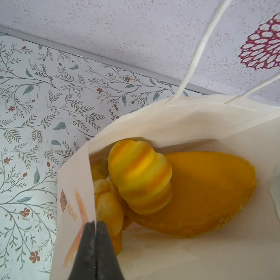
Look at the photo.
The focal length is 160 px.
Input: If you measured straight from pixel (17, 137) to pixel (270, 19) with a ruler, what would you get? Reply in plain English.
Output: Pixel (17, 137) and pixel (270, 19) sit about 599 mm from each other.
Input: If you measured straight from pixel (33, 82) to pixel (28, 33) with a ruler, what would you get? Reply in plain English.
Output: Pixel (33, 82) and pixel (28, 33) sit about 169 mm from each other.
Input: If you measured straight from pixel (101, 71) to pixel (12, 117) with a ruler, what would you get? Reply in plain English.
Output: Pixel (101, 71) and pixel (12, 117) sit about 259 mm from each other.
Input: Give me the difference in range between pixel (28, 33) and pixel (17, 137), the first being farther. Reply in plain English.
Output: From the camera, pixel (28, 33) is more distant than pixel (17, 137) by 99 mm.
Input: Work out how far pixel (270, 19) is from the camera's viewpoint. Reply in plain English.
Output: The z-distance from the camera to pixel (270, 19) is 436 mm.
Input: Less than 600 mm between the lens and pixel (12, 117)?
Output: yes
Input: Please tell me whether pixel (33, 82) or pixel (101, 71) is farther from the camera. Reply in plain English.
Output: For pixel (33, 82) versus pixel (101, 71), the deeper object is pixel (101, 71).
